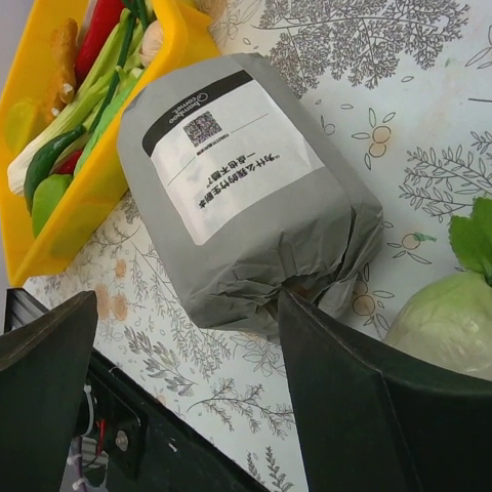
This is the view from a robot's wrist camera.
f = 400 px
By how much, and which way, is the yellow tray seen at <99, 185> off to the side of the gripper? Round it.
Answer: 8 centimetres to the left, roughly.
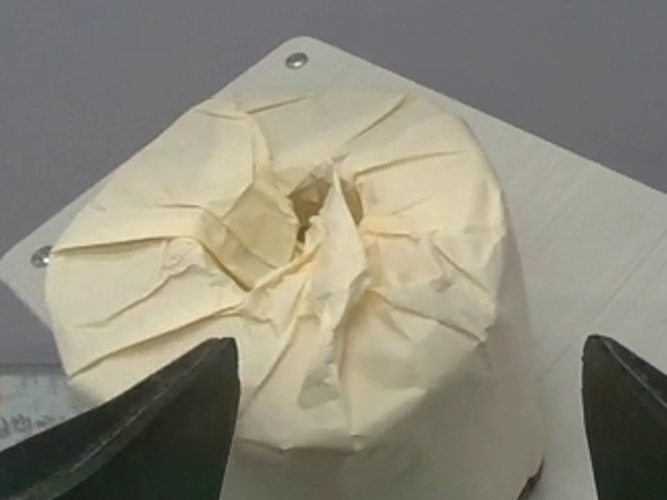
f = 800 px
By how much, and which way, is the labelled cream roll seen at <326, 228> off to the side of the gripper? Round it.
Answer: 2 centimetres to the left, roughly.
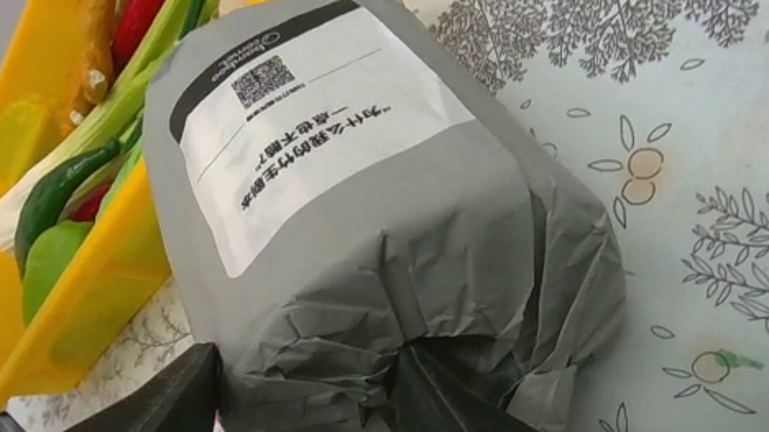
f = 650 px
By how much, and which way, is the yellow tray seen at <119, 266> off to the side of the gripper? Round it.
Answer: 10 centimetres to the left, roughly.
